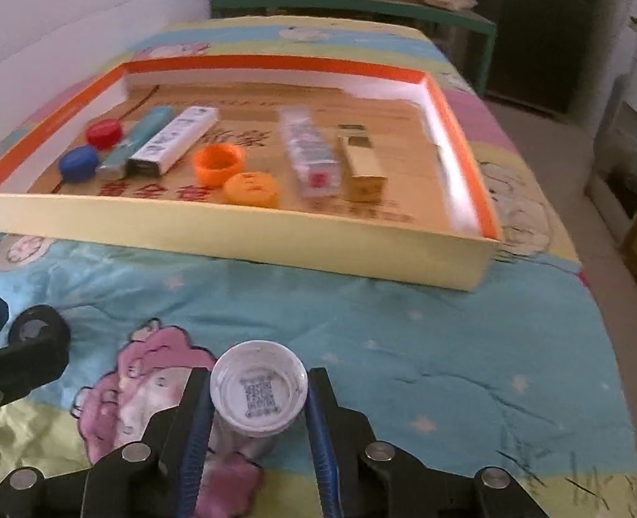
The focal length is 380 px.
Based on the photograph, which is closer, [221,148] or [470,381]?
[470,381]

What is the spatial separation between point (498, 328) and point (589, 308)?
72mm

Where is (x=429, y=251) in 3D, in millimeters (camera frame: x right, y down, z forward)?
(48, -4, 161)

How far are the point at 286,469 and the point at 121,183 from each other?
195mm

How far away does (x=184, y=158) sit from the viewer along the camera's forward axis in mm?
236

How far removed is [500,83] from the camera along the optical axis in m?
1.78

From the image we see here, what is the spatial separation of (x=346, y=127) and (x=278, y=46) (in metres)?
0.30

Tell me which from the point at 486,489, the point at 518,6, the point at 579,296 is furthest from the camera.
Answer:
the point at 518,6

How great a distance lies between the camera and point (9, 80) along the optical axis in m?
0.28

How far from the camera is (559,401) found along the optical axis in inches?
5.41

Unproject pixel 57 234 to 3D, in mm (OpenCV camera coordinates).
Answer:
(-145, -16, 179)

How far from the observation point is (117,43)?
1.583 ft

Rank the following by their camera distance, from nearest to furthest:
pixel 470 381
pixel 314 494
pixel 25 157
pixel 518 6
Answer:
pixel 314 494 < pixel 470 381 < pixel 25 157 < pixel 518 6

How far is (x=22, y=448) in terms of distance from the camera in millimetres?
101

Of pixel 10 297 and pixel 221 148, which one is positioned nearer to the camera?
pixel 10 297

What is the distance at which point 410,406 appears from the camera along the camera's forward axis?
134mm

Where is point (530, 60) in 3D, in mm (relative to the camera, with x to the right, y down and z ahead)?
(1192, -1075, 1647)

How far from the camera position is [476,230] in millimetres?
182

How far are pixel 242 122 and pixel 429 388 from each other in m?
0.22

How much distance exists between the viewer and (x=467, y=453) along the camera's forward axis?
4.80 inches

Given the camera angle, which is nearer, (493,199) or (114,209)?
(114,209)

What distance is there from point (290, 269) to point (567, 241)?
184mm

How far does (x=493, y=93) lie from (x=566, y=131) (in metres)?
0.48
